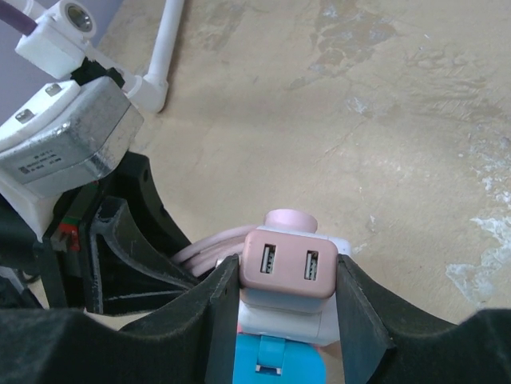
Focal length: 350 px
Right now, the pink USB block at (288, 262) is 0.8 inches from the gripper tips.
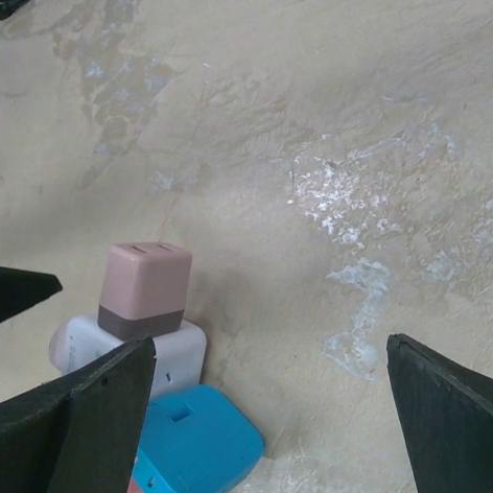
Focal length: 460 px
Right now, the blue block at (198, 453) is 3.9 inches from the gripper tips.
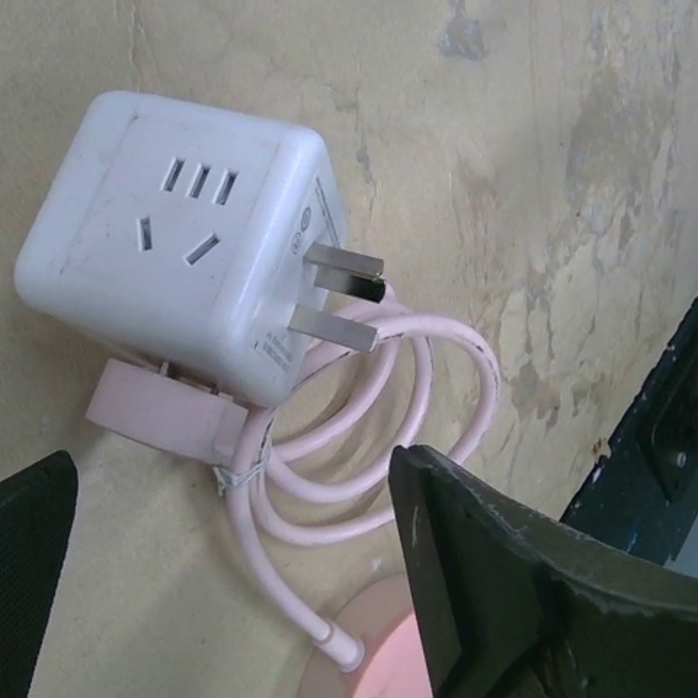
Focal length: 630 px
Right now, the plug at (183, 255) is 2.0 inches from the gripper tips.
